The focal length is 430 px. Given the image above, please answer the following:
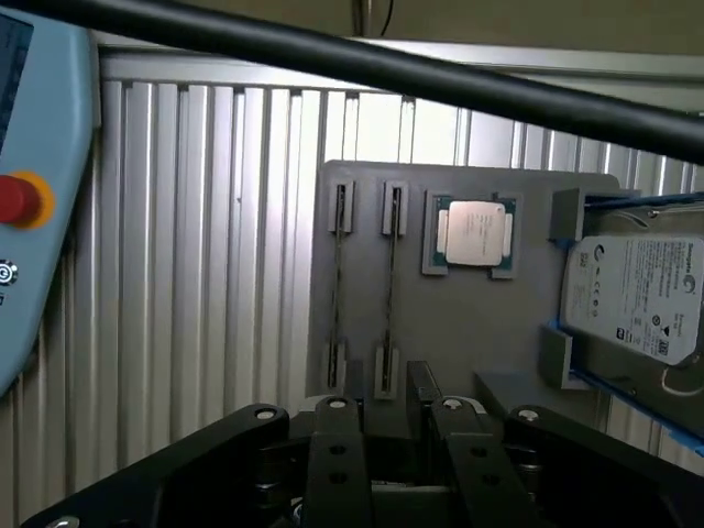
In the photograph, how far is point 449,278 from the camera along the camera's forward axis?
304 mm

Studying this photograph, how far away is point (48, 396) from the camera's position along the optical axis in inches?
12.79

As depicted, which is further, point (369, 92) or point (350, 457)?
point (369, 92)

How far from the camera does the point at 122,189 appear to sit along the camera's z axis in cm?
31.2

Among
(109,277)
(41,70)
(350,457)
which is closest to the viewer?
(350,457)

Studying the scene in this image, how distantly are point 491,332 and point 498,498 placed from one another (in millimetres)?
248

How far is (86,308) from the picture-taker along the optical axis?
319 mm

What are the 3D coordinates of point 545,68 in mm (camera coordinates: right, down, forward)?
(134, -139, 297)

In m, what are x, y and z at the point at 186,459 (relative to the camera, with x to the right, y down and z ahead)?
(-0.032, 0.037, 0.083)

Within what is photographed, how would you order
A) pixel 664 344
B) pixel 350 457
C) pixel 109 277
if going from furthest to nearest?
pixel 109 277 > pixel 664 344 > pixel 350 457

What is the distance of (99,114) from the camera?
0.289m

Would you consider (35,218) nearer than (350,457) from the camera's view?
No

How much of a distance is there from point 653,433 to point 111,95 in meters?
0.467

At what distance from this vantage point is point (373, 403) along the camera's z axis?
31.1 centimetres

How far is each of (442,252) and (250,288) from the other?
139 mm

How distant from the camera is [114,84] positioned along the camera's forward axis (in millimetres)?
304

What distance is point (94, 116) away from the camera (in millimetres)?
278

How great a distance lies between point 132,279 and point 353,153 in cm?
18.6

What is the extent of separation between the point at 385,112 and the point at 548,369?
209 mm

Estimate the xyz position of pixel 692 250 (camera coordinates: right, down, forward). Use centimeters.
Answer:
(14.9, -0.8, 18.7)

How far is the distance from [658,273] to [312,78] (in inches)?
9.47

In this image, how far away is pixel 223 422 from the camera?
9.9cm

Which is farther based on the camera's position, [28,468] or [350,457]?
[28,468]
